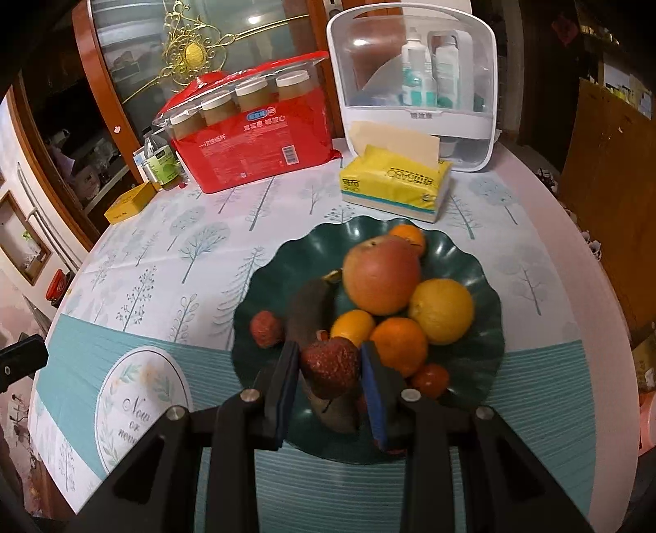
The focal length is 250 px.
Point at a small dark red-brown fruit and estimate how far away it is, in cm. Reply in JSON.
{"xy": [267, 328], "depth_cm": 20.5}
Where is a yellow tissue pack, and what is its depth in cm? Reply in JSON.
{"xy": [383, 180], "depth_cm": 28.4}
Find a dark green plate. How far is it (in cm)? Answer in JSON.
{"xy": [472, 359], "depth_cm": 17.2}
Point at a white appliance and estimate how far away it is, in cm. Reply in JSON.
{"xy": [474, 130], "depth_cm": 27.8}
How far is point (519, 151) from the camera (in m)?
1.791
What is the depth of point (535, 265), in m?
0.225
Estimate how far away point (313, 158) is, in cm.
42.4
